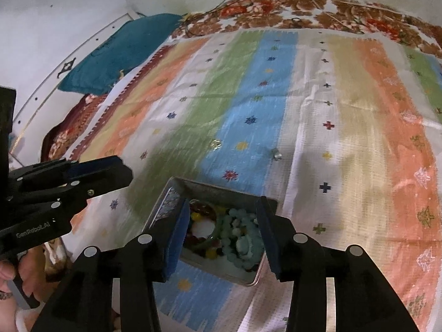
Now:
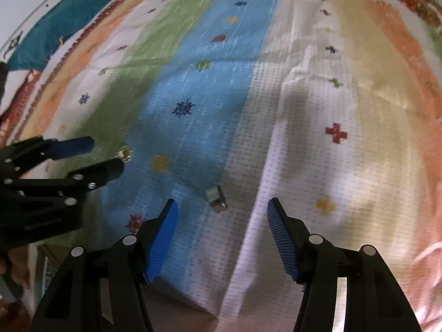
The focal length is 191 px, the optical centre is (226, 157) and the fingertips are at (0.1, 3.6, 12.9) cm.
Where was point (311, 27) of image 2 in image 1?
[315, 73]
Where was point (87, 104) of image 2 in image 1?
[176, 118]
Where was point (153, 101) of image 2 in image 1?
[231, 117]
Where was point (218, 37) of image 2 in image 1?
[263, 82]
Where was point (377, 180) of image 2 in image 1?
[352, 144]
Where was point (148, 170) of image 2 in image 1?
[234, 150]
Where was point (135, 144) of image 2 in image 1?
[223, 138]
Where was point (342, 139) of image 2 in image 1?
[331, 127]
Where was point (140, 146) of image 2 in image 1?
[226, 139]
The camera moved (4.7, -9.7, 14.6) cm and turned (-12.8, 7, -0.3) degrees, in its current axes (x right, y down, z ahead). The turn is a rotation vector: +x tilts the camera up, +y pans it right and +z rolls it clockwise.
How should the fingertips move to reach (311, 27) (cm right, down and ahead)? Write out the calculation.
In image 1: (315, 73)
Lens distortion: too large to triangulate
Depth ≈ 19.5 cm
Right of the camera ≈ 11.6 cm
Down from the camera ≈ -17.6 cm
Offset = (right, down, depth) - fingertips = (11.6, -17.6, 19.5) - (0.1, 3.6, 12.9) = (11.5, -21.2, 6.6) cm
Between the fingers? no
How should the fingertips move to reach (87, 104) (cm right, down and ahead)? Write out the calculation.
In image 1: (176, 118)
Lens distortion: too large to triangulate
Depth ≈ 21.7 cm
Right of the camera ≈ -20.2 cm
Down from the camera ≈ -7.7 cm
Offset = (right, down, depth) - fingertips = (-20.2, -7.7, 21.7) - (0.1, 3.6, 12.9) = (-20.3, -11.3, 8.8) cm
Between the fingers? no
